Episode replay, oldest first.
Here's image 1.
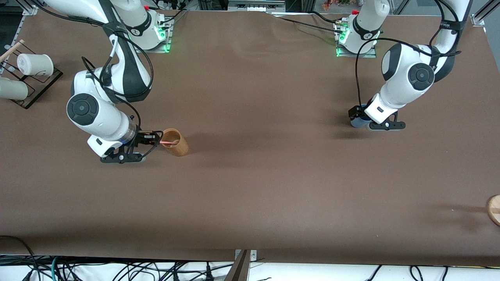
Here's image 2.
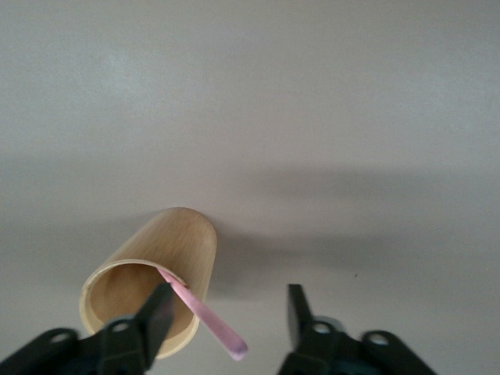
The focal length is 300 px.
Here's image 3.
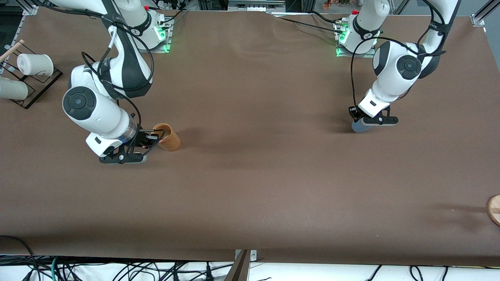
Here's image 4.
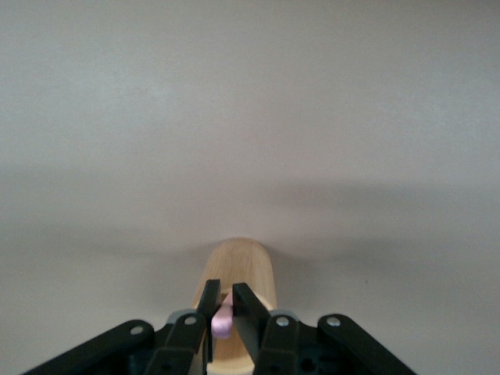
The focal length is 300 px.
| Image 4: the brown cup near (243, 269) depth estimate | 27.5 centimeters |
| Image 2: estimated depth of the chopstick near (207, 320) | 15.8 centimeters |
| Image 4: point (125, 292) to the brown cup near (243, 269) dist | 19.8 centimeters |
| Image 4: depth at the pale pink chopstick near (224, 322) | 12.8 centimeters |
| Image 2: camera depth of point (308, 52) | 28.6 centimeters |
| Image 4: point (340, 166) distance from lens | 35.2 centimeters |
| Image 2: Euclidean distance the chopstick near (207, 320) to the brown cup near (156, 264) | 6.2 centimeters |
